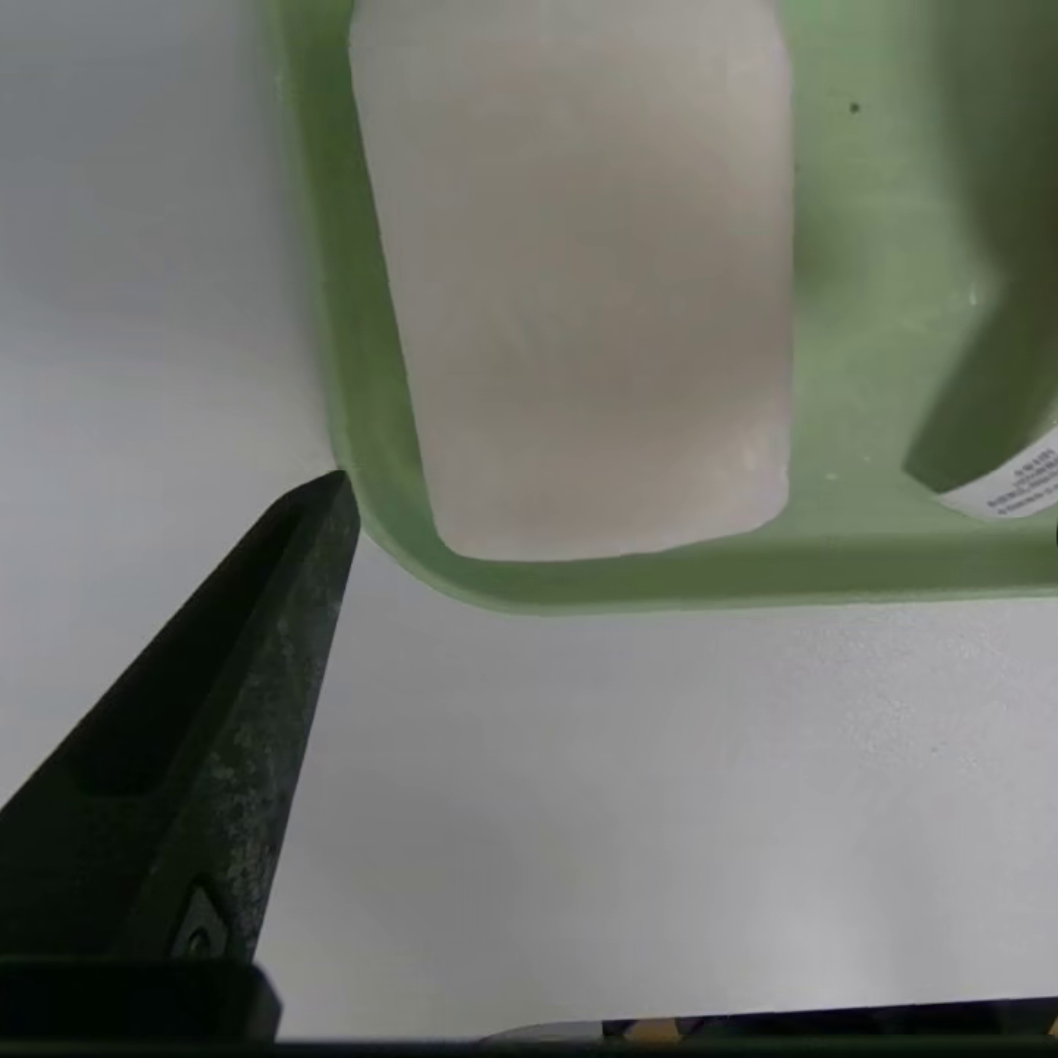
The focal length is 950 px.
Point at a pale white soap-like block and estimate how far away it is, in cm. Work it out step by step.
Location: (570, 119)
Opposite edges: (390, 280), (792, 280)
Span in pixels = 792 - 390 = 402 px
Physical span ≈ 5.9 cm
Depth = focal length · physical span / span in pixels = 950 · 5.9 / 402 = 13.9 cm
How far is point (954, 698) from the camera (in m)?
0.214
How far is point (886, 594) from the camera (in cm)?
18.4
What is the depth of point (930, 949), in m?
0.251
